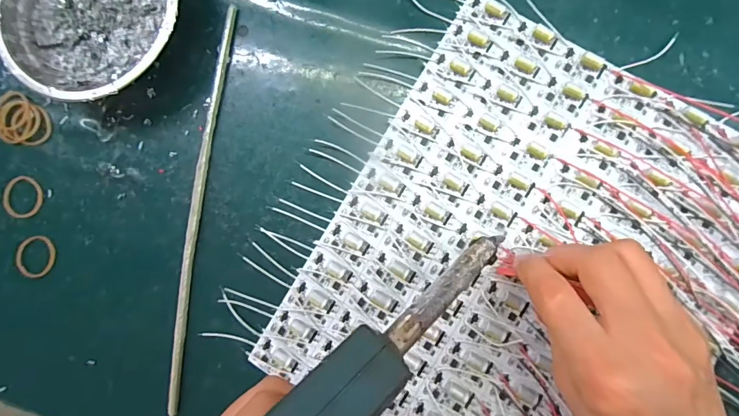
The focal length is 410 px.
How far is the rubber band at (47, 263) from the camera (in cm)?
29.3
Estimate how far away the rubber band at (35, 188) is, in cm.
29.7
